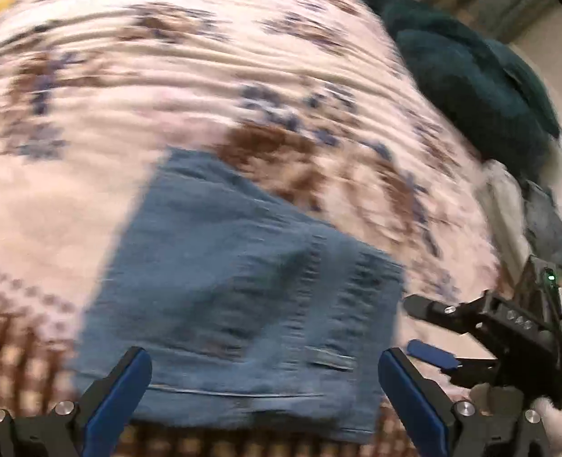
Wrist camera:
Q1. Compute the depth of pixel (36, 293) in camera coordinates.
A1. About 0.17 meters

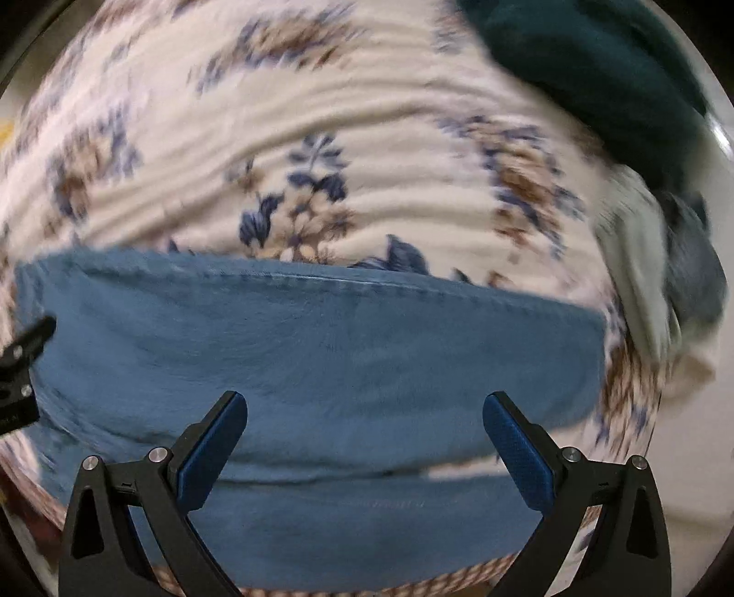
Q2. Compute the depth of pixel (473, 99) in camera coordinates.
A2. About 0.30 meters

